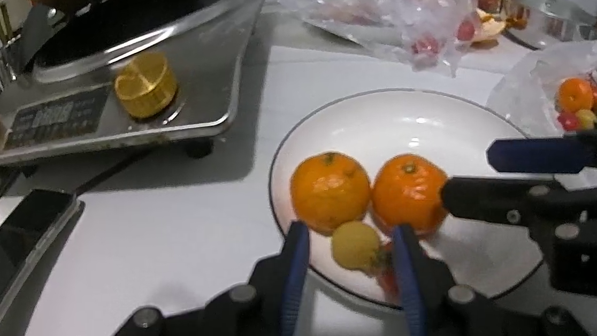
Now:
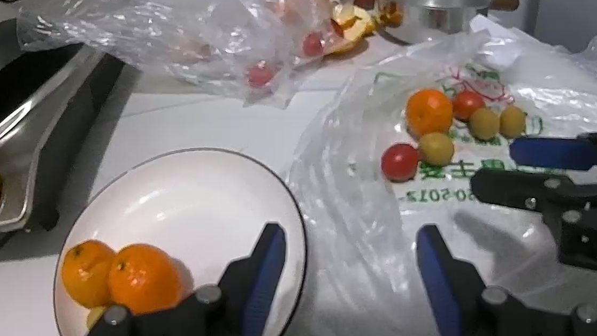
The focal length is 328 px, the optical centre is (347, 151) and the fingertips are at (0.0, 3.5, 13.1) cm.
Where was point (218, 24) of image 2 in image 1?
out of view
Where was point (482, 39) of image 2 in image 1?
out of view
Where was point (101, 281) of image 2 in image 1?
[364, 190]
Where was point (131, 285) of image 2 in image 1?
[410, 194]
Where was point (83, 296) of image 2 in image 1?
[335, 207]
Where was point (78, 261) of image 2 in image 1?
[329, 168]
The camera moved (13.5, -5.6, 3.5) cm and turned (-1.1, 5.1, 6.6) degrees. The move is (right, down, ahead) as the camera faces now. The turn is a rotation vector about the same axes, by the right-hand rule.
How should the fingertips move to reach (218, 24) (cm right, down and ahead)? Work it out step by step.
In image 1: out of view, so can't triangulate
Depth by eye: about 29.2 cm
Right of the camera: about -12.9 cm
Down from the camera: about -12.7 cm
Offset = (right, down, depth) - fingertips = (-12.9, -12.7, 29.2) - (0.0, 3.5, 13.1) = (-12.9, -16.2, 16.1) cm
Between the fingers? no
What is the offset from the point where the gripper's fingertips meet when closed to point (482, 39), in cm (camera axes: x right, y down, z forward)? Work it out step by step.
In image 1: out of view, so can't triangulate
Depth by eye: about 24.0 cm
Right of the camera: about 10.9 cm
Down from the camera: about -9.1 cm
Offset = (right, down, depth) - fingertips = (10.9, -9.1, 24.0) - (0.0, 3.5, 13.1) = (10.9, -12.6, 10.9) cm
Between the fingers? no
